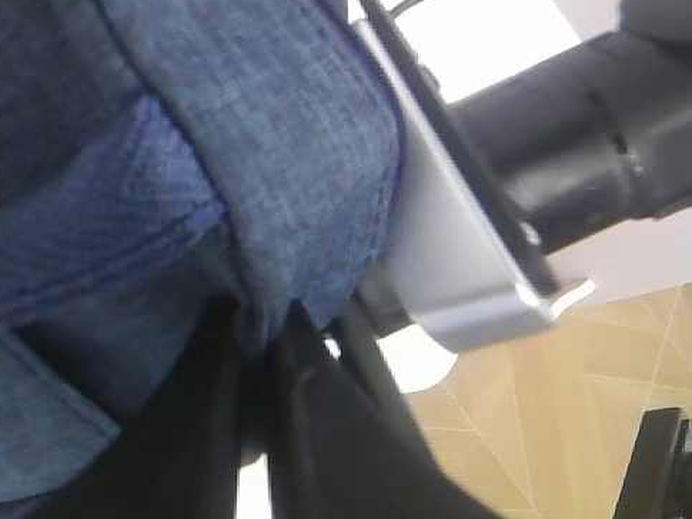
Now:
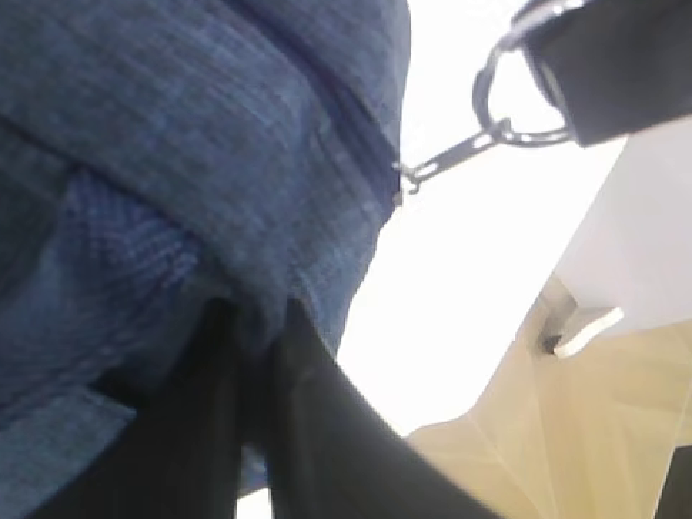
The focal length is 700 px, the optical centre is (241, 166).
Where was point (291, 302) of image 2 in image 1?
on the gripper
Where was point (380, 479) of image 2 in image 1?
on the gripper
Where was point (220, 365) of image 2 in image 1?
on the gripper
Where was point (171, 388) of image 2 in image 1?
on the gripper
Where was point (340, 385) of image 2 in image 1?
on the gripper
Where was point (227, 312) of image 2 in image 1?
on the gripper
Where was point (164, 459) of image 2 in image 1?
on the gripper
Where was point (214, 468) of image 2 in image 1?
on the gripper
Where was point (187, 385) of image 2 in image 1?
on the gripper
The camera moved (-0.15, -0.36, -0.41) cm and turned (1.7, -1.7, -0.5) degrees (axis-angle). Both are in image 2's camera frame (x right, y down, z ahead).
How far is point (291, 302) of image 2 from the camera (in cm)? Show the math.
Match in image 1: it moves with the camera, so can't triangulate
Depth by eye ≈ 11.4 cm
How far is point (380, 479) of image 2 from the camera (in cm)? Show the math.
Match in image 1: it moves with the camera, so can't triangulate
Depth by eye ≈ 6.9 cm
